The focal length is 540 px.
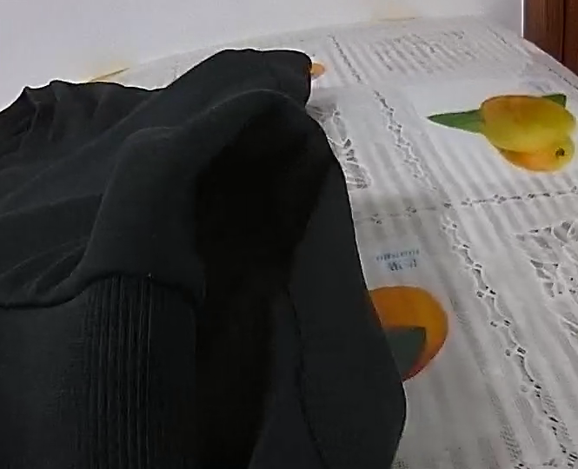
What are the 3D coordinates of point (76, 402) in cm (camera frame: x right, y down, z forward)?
(-4.4, 3.3, 9.9)

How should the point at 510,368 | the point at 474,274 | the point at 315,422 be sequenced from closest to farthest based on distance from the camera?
the point at 315,422 → the point at 510,368 → the point at 474,274

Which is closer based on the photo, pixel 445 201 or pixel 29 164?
pixel 445 201

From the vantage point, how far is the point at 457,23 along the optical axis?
407mm

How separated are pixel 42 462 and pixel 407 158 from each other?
20.0 cm

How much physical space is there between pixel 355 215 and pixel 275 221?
8.0 cm

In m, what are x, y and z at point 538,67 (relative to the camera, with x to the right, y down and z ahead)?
(0.164, -0.118, 0.321)

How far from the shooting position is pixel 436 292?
0.578ft

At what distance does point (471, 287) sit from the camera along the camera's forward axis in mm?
176

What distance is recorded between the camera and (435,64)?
333mm

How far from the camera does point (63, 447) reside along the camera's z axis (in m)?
0.10

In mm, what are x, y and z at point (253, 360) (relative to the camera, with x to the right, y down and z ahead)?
(-8, 27, 112)

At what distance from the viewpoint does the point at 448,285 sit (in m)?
0.18

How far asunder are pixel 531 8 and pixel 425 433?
1.373 ft

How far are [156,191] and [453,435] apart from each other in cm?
10.0

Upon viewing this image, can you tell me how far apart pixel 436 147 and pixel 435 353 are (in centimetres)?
12.5

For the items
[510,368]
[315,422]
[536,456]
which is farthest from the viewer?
[510,368]

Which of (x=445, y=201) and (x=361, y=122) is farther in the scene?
(x=361, y=122)

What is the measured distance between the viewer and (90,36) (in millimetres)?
407

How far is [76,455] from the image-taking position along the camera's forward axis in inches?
3.71

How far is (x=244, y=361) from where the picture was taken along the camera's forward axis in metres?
0.11

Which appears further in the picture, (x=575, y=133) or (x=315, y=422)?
(x=575, y=133)
